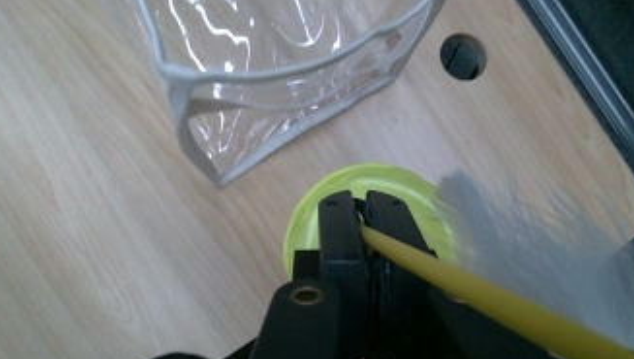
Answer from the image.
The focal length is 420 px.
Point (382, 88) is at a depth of 40.8 centimetres.
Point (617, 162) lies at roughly 42.8 centimetres from the camera.
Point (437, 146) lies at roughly 40.7 centimetres from the camera.
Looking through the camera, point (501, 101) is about 42.2 centimetres away.
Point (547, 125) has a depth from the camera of 42.4 centimetres.
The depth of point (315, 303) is 6.9 centimetres.
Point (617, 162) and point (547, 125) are 8.5 centimetres apart.
